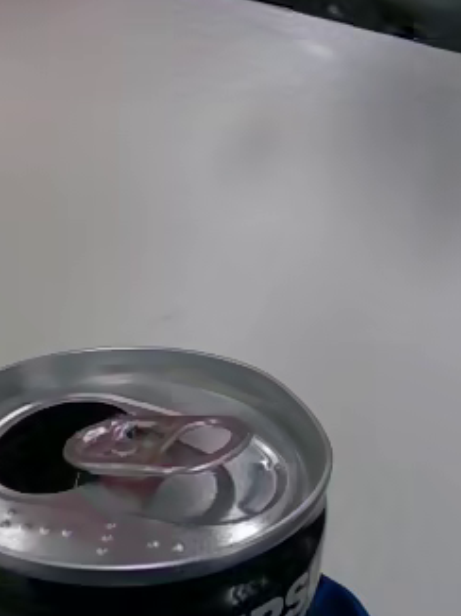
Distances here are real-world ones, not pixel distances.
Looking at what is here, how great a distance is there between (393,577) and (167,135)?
326 millimetres

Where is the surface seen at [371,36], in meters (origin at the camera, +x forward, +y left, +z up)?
(0.710, -0.126, 0.247)

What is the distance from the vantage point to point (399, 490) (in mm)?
320

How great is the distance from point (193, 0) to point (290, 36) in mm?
100

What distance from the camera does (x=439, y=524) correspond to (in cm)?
31.1

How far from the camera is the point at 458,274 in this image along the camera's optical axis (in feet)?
1.469

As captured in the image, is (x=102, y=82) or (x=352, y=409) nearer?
(x=352, y=409)

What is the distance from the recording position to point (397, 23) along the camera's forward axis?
2496mm

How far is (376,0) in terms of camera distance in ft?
7.192

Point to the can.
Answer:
(129, 531)

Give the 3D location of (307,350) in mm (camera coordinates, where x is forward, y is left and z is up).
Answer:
(372, -37, -21)

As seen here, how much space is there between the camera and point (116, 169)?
1.509 feet

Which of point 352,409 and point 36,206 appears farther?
point 36,206

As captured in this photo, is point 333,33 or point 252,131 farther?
point 333,33

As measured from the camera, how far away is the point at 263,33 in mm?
670

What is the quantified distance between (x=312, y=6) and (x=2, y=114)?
278.8 cm

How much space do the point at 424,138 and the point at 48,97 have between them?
274 millimetres

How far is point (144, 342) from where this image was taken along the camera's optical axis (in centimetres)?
35.1
